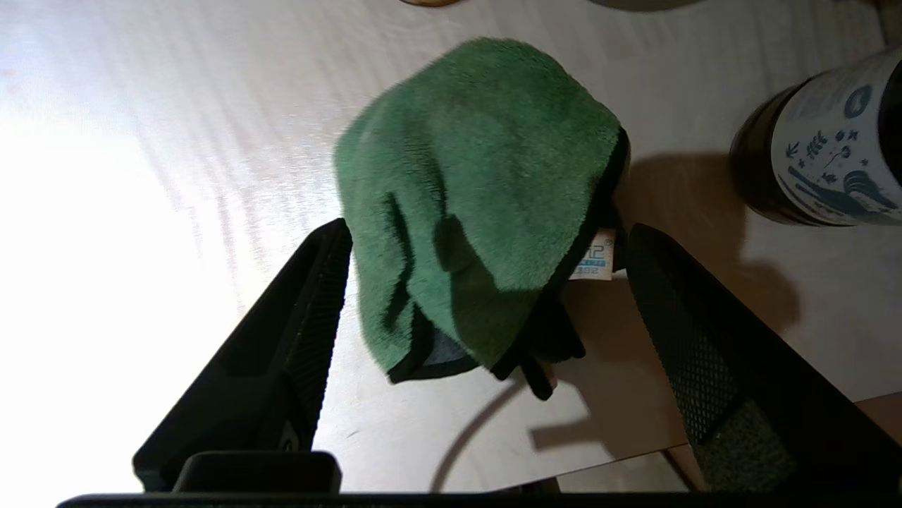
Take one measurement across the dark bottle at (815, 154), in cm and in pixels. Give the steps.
Real span ≈ 6.1 cm
Endpoints: (815, 75), (815, 226)
Span in the image = 226 - 75 = 151 px
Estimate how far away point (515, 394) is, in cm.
25.2
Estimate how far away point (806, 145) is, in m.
0.17
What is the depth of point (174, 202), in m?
0.27
